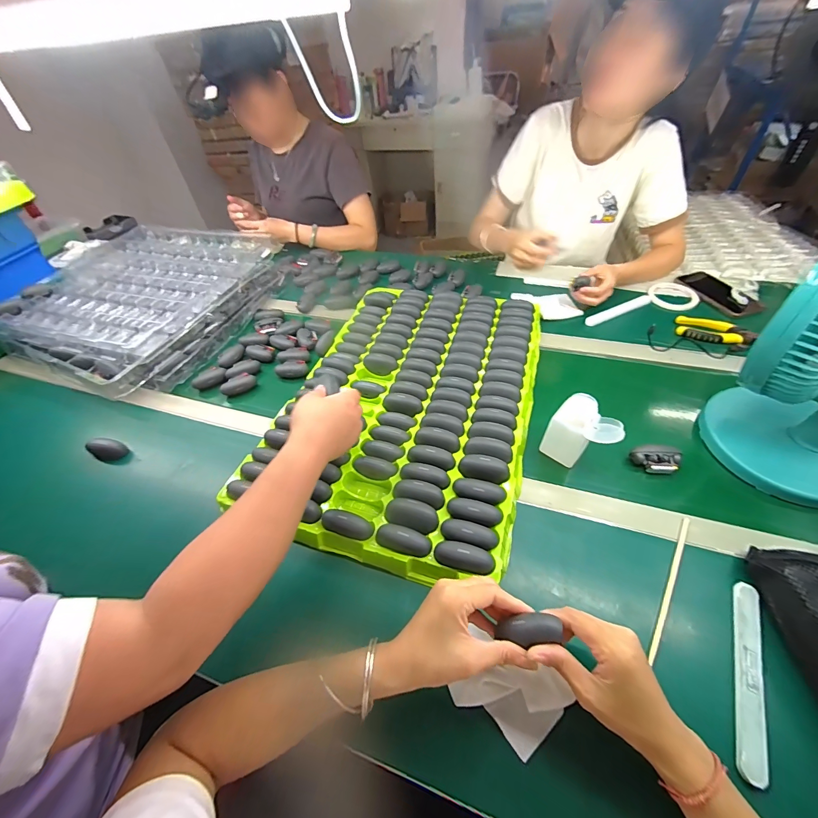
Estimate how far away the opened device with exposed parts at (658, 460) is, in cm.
50.3
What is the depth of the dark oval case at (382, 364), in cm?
66.4
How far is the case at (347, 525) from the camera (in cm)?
45.4
